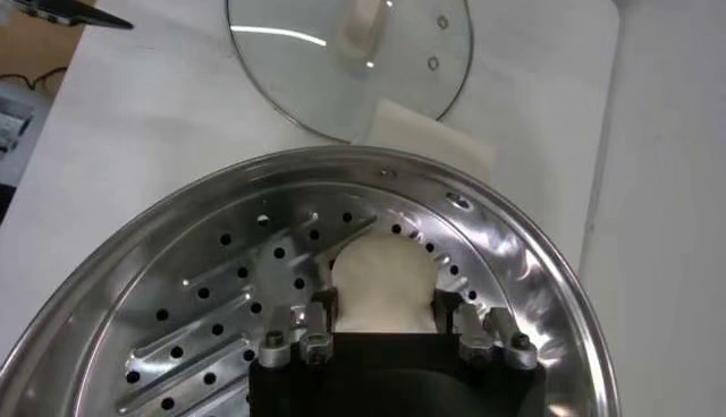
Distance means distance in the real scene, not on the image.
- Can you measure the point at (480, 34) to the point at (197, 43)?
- 32.4 centimeters
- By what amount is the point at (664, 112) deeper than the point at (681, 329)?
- 7.6 centimeters
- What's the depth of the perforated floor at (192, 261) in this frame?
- 23.9 centimeters
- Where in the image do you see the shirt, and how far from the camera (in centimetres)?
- I can't see the shirt here.
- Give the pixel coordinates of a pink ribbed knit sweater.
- I can't tell, because I don't see any pink ribbed knit sweater.
